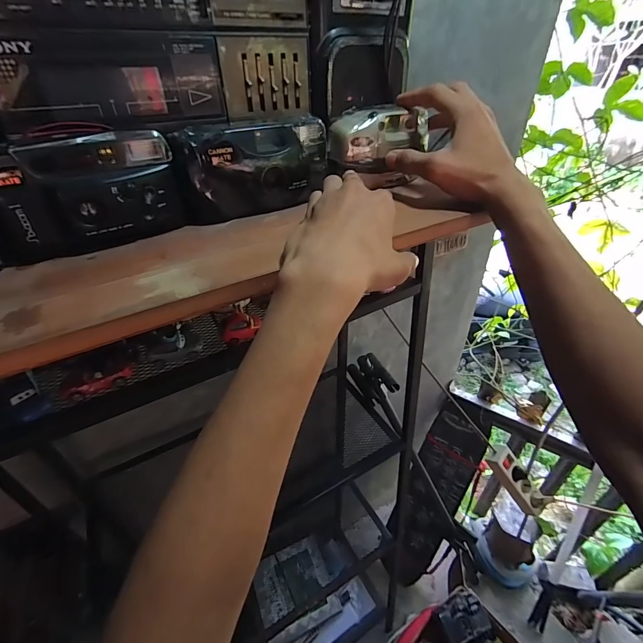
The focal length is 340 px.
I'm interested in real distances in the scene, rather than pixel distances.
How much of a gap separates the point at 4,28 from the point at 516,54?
2.616 ft

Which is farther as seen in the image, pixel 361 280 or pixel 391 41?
pixel 391 41

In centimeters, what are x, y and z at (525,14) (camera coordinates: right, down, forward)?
(37.2, -55.9, 61.6)

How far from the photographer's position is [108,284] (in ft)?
0.730

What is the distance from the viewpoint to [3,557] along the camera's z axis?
0.549 metres

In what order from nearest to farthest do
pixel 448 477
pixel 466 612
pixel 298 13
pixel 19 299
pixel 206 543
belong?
pixel 206 543 → pixel 19 299 → pixel 298 13 → pixel 466 612 → pixel 448 477

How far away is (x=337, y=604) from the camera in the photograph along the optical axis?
1046 mm

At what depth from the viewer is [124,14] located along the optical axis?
244 millimetres

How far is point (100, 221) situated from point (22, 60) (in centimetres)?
11.3

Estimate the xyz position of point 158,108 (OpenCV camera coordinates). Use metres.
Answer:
(-0.135, -0.177, 0.280)

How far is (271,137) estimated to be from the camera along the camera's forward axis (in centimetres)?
28.4

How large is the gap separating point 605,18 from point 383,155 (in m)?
0.845

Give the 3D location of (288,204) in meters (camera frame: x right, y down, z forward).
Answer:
(-0.031, -0.110, 0.317)

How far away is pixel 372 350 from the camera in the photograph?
2.949 feet

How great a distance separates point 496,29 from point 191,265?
72.4 centimetres

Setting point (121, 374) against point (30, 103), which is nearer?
point (30, 103)

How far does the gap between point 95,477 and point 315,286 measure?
0.707m

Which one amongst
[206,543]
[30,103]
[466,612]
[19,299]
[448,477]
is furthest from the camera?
[448,477]

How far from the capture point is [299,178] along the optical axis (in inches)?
12.20

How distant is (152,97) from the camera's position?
0.275 metres

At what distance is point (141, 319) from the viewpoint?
205 millimetres

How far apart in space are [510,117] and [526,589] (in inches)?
67.11
